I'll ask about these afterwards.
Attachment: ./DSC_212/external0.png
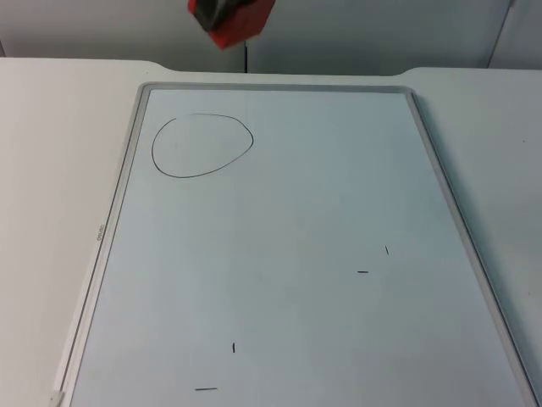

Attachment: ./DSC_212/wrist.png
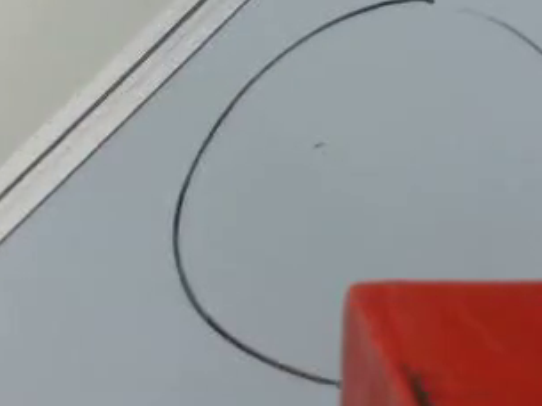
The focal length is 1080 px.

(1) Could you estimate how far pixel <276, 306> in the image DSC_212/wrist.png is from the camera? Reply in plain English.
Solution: The camera is separated from pixel <276, 306> in the image DSC_212/wrist.png by 32.7 centimeters.
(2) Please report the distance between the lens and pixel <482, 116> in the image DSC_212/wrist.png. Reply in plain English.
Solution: Pixel <482, 116> in the image DSC_212/wrist.png has a depth from the camera of 34.9 centimeters.
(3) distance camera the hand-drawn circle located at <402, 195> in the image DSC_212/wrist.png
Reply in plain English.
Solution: The camera sees the hand-drawn circle located at <402, 195> in the image DSC_212/wrist.png at a depth of 34.0 centimeters.
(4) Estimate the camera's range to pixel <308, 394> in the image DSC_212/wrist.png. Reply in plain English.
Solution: The distance between the lens and pixel <308, 394> in the image DSC_212/wrist.png is 32.0 centimeters.
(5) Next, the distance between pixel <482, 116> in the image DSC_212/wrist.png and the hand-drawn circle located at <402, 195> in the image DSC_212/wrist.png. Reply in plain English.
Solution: The real-world distance between pixel <482, 116> in the image DSC_212/wrist.png and the hand-drawn circle located at <402, 195> in the image DSC_212/wrist.png is approximately 3.7 centimeters.
